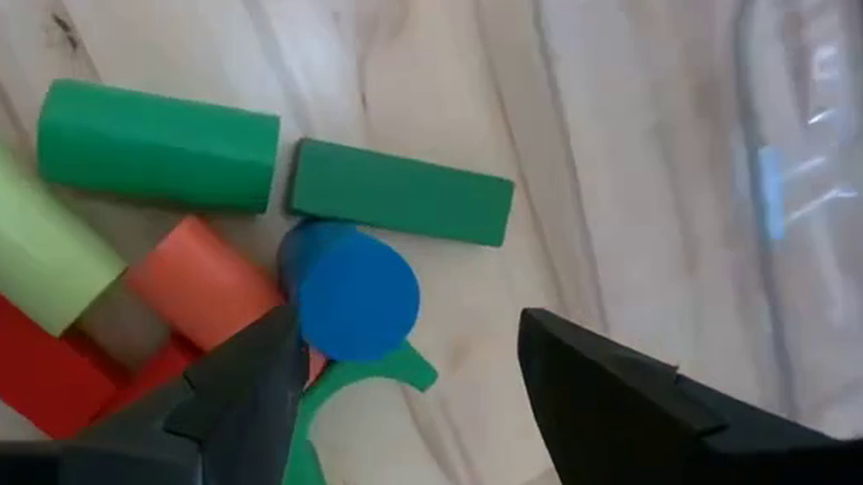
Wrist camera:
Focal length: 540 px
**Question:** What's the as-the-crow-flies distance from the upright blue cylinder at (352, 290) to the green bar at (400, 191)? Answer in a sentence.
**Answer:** The real-world distance between the upright blue cylinder at (352, 290) and the green bar is approximately 0.058 meters.

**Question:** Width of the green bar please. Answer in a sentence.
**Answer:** From the image, the width of the green bar is estimated at 0.023 meters.

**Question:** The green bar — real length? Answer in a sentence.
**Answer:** The estimate for the length of the green bar is 0.075 meters.

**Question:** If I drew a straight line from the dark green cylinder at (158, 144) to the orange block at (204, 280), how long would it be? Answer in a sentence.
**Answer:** The 3D distance between the dark green cylinder at (158, 144) and the orange block comes to 0.039 meters.

